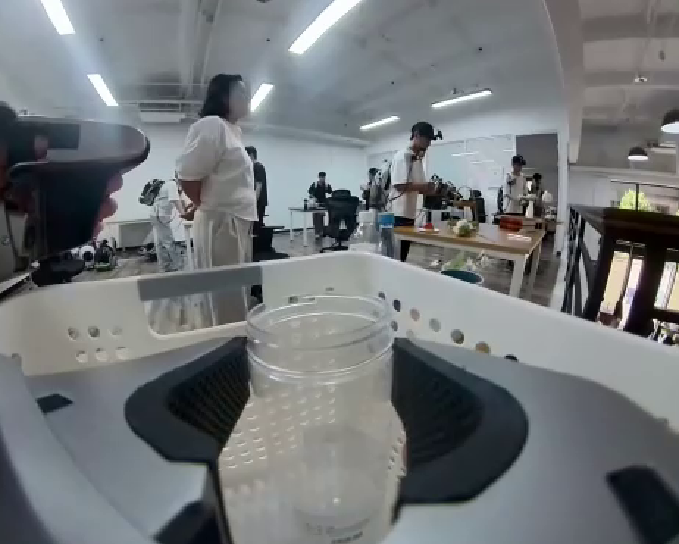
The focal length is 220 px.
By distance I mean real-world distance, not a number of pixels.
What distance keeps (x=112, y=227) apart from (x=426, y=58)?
7001mm

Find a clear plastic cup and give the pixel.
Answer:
[319,403]

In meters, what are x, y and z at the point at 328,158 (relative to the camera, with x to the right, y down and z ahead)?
(-0.266, -3.116, 5.601)

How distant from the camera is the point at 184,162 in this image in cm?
69.3

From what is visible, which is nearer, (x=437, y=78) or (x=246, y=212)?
(x=246, y=212)

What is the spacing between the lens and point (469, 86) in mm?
3575

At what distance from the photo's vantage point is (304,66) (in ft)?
10.32

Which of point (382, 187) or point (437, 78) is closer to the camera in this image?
point (382, 187)

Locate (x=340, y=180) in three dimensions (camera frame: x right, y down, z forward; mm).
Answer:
(51, -2581, 5942)

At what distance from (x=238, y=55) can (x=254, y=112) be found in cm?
172.8

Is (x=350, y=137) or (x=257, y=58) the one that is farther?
(x=350, y=137)

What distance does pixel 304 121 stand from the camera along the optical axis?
482.9 centimetres

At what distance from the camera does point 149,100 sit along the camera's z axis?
2507 mm

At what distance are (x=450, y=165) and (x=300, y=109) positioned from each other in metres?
3.98

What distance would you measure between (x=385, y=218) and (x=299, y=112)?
591.4 cm

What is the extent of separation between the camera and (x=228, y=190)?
2.744ft

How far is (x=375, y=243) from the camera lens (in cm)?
44.0

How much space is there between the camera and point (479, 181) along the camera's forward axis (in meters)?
4.24
